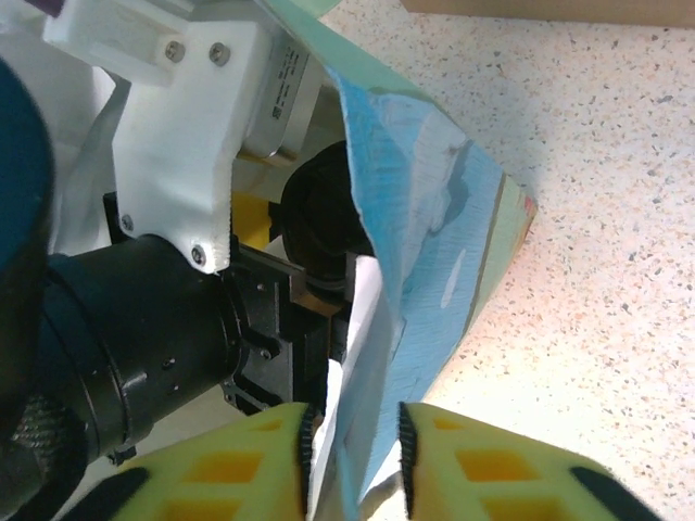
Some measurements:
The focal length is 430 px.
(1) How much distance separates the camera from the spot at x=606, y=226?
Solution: It's roughly 0.270 metres from the lens.
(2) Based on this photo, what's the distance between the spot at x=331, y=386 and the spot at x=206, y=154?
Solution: It's about 0.083 metres.
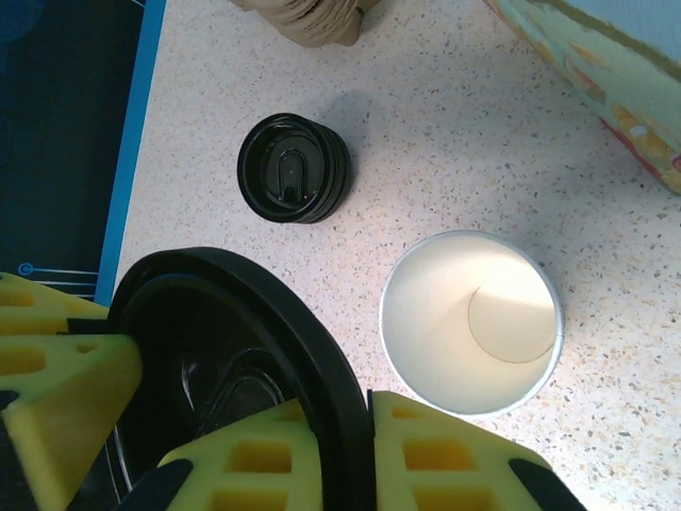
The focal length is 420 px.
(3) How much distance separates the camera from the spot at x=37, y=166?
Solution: It's roughly 0.575 metres from the lens.
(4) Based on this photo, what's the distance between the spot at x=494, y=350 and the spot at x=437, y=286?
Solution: It's about 0.074 metres.
